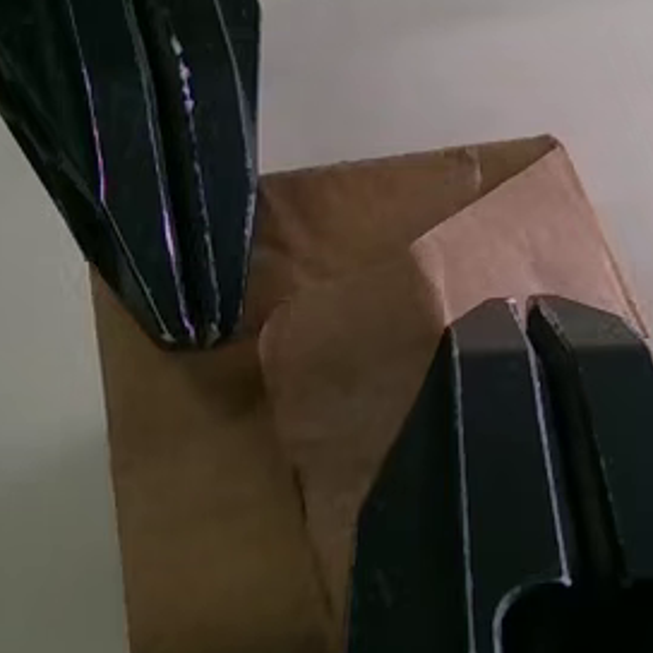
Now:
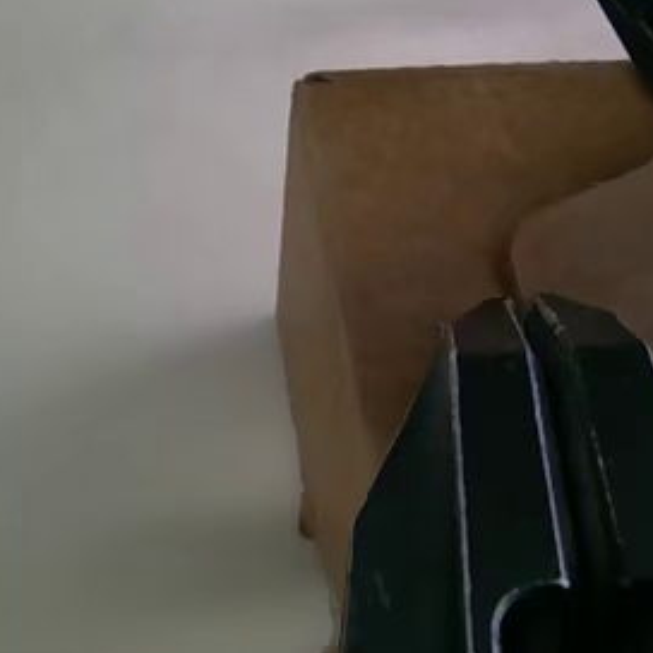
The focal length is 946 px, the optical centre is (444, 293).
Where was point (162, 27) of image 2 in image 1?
hidden
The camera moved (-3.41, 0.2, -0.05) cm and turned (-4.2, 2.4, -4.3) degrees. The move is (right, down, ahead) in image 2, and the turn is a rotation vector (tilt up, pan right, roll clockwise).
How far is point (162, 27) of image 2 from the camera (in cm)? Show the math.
Same point in image 1: hidden, so can't triangulate
Estimated depth ≈ 18.1 cm
